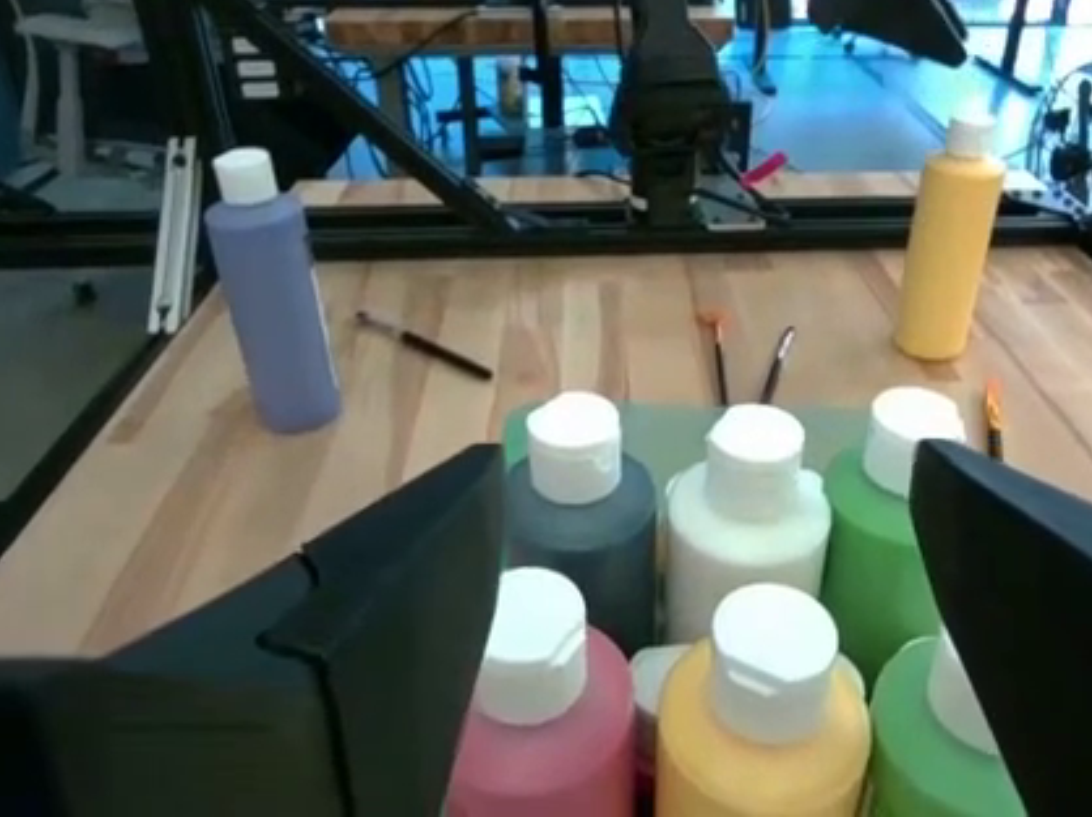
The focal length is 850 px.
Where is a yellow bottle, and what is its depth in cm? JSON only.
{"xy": [962, 173], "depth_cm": 51.5}
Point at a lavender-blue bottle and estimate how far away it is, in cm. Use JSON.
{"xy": [254, 220], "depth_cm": 43.8}
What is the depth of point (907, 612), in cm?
25.5
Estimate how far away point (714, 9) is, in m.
1.577
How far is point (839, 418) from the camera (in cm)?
51.7
